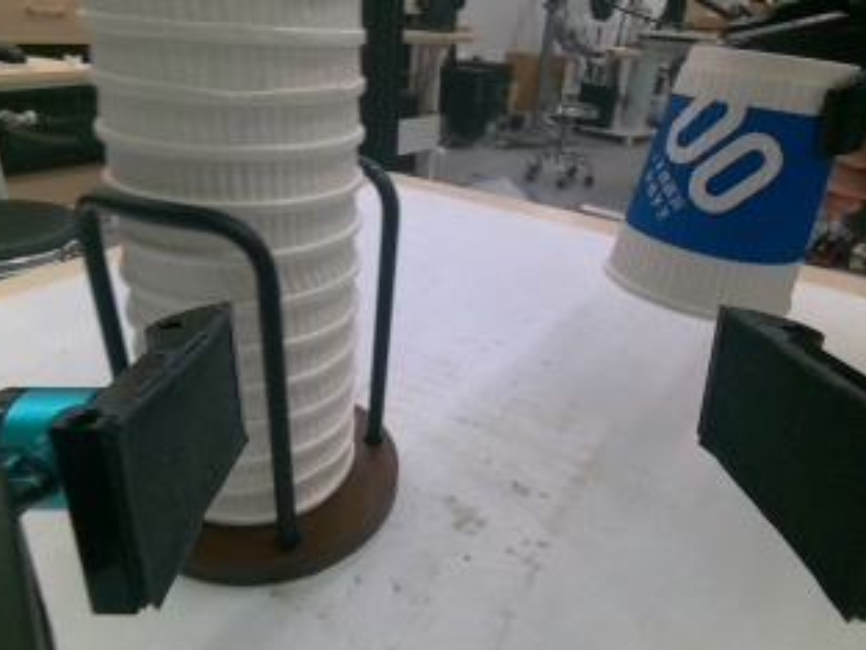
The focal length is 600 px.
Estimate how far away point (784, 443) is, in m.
0.082
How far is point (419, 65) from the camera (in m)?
2.822
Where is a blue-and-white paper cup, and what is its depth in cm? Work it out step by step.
Position in the image: (720, 214)
Edge pixels: (690, 310), (766, 53)
Span in the image = sqrt((766 - 690)^2 + (310 - 53)^2) = 268 px
True span ≈ 9.1 cm
Depth = focal length * true span / span in the image = 600 * 9.1 / 268 = 20.4 cm
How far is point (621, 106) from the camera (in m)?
4.328
